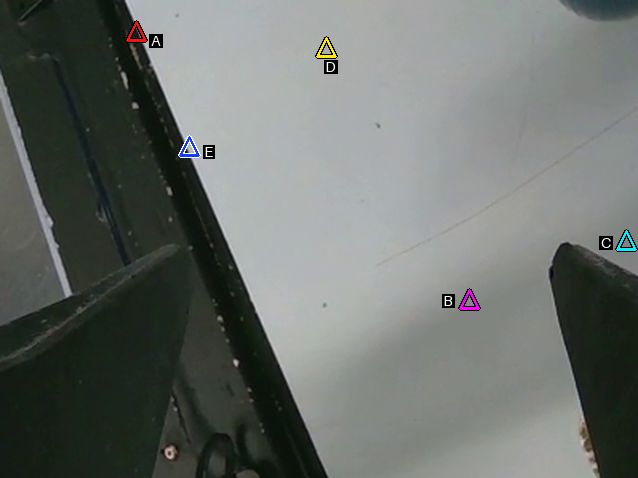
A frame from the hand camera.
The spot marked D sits 41.3 cm from the camera.
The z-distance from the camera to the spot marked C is 32.3 cm.
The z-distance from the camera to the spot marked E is 46.6 cm.
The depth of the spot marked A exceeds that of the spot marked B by 13.3 cm.
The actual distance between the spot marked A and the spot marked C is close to 39.2 cm.
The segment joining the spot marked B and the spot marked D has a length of 19.0 cm.
